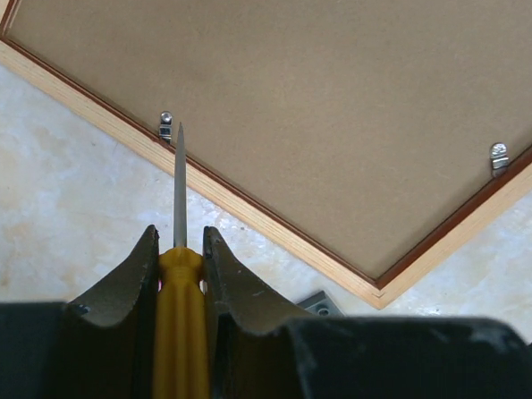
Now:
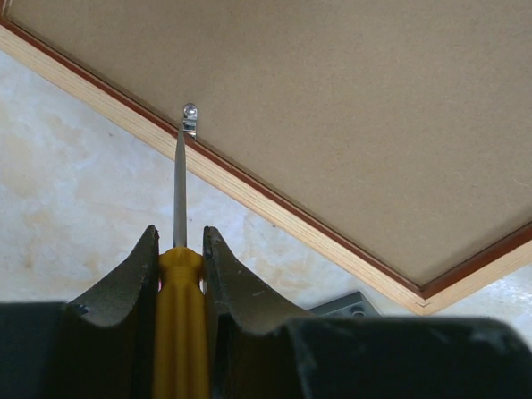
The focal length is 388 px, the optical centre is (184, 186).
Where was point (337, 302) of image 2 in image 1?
[306, 302]
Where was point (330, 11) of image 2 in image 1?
[279, 32]
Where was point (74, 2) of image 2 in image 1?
[68, 24]
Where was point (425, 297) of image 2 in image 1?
[379, 287]
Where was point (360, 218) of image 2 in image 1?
[317, 214]
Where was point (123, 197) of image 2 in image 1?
[103, 205]
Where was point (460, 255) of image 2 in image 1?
[405, 245]
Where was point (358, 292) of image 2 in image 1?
[322, 292]
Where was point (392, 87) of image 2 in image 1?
[333, 94]
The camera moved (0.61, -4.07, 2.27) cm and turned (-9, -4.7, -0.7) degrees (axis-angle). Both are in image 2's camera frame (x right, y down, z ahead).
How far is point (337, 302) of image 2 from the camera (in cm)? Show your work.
Match in image 1: (306, 302)
Lens distortion: small
With the camera's turn undone = (306, 302) rotated by (9, 4.7, 0.7) degrees = (336, 242)
Disparity in y = 242 − 302 = -60 px
Pixels from centre = 242 − 186 = 56 px
Depth = (focal length × move down − pixels from centre × move ahead) ÷ disparity = (388 × (-4.07) − 56 × 2.27) ÷ (-60) = (-1579.16 − 127.12) ÷ (-60) = -1706.28 ÷ (-60) = 28.4 cm
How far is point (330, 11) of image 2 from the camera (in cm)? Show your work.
Match in image 1: (279, 32)
Lens distortion: small
With the camera's turn undone = (279, 32) rotated by (9, 4.7, 0.7) degrees = (325, -48)
Disparity in y = -48 − 11 = -59 px
Pixels from centre = -48 − 186 = -234 px
Depth = (focal length × move down − pixels from centre × move ahead) ÷ disparity = (388 × (-4.07) − (-234) × 2.27) ÷ (-59) = (-1579.16 − (-531.18)) ÷ (-59) = -1047.98 ÷ (-59) = 17.8 cm
